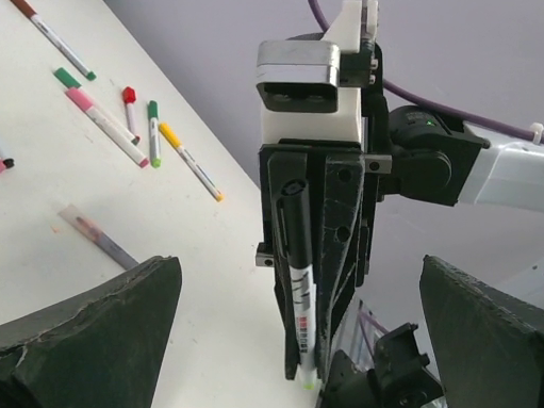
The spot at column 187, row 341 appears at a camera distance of 41.1 cm.
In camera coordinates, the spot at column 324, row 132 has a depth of 24.5 cm.
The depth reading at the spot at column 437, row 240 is 74.0 cm.
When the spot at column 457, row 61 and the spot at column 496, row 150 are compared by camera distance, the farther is the spot at column 457, row 61.
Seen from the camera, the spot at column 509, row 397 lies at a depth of 8.0 cm.
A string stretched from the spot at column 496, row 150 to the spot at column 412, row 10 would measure 44.3 cm.
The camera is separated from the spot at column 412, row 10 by 65.0 cm.
